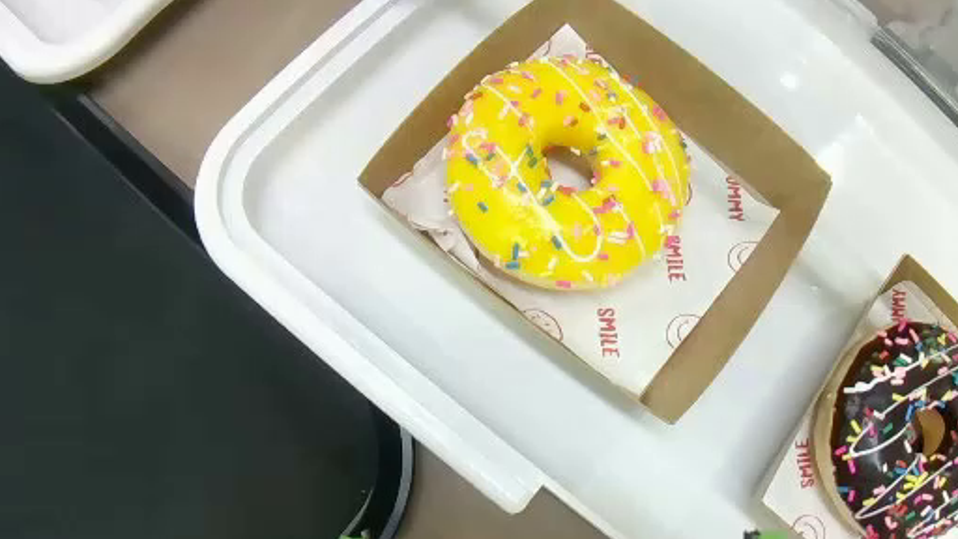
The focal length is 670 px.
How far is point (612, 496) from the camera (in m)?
0.249
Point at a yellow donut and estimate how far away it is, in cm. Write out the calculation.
Pixel: (556, 236)
Edge pixels: (478, 87), (648, 257)
Span in the image = √((648 - 478)² + (257 - 87)²) = 240 px
Actual span ≈ 8.9 cm
Distance = focal length · actual span / span in the image = 670 · 8.9 / 240 = 24.8 cm
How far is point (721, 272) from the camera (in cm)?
26.9
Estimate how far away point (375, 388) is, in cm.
22.6
